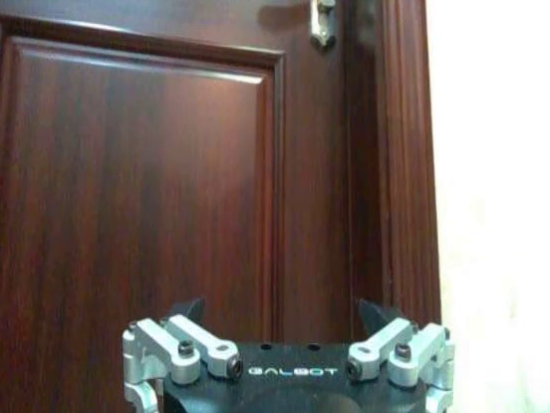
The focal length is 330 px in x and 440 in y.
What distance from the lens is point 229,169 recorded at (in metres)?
0.520

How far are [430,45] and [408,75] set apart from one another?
0.078 metres

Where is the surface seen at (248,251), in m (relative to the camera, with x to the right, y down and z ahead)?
(-0.042, 0.054, 0.517)

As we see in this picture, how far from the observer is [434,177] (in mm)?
462

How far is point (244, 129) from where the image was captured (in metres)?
0.532

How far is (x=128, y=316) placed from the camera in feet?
1.526

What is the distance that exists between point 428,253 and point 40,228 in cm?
53.8

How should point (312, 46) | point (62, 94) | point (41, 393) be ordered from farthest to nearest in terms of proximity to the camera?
point (312, 46), point (62, 94), point (41, 393)

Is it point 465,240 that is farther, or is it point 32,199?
point 465,240

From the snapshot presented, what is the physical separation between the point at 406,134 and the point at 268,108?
217mm

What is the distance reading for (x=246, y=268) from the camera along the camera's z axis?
0.514 m

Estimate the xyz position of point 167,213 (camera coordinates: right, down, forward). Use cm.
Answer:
(-16.2, 0.8, 49.1)

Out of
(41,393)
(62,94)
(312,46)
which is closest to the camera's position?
(41,393)

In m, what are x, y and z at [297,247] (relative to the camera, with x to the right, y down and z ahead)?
(0.036, 0.050, 0.532)

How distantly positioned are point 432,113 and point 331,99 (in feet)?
0.533

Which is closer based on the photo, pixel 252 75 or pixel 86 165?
pixel 86 165

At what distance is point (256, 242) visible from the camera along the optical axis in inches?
20.52

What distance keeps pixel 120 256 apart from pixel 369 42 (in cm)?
45.1

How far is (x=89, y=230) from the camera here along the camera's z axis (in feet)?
1.518

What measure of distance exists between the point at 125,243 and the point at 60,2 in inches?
11.45

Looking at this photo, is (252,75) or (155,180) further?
(252,75)

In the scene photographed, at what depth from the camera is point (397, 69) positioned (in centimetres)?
47.7

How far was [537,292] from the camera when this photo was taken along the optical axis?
50.8cm
